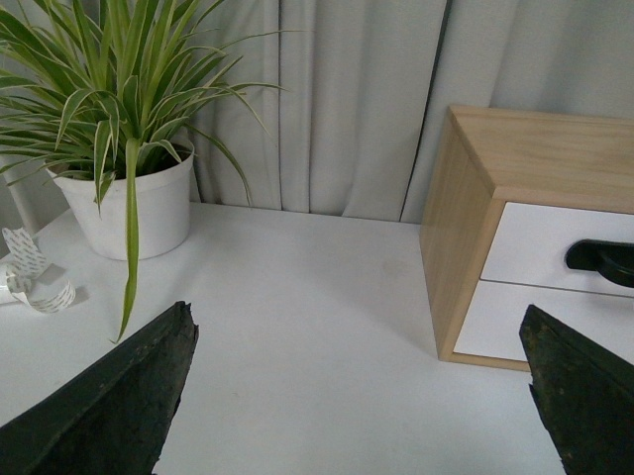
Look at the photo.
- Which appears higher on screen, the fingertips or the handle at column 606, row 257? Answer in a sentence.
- The handle at column 606, row 257 is higher in the image.
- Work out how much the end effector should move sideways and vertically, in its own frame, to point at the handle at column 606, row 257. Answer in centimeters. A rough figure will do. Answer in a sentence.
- In the tool frame, pointing the fingers straight at the handle at column 606, row 257 calls for a shift of 22 centimeters to the right and 10 centimeters down.
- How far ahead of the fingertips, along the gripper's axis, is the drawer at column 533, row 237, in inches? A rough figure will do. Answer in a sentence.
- For the fingertips to be even with the drawer at column 533, row 237, the arm must advance 8 inches.
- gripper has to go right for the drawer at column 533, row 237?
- Yes.
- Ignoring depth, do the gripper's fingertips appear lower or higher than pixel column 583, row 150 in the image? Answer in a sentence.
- The gripper's fingertips are lower in the image.
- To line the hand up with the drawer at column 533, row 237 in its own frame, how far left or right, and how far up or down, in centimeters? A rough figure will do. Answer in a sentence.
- To line the gripper up with the drawer at column 533, row 237 in its own frame, it should move 17 centimeters to the right and 9 centimeters down.
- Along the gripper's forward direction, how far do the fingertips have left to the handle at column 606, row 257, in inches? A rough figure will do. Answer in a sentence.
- Ignoring sideways offset, the handle at column 606, row 257 is ahead of the fingertips along the gripper's axis by 7 inches.
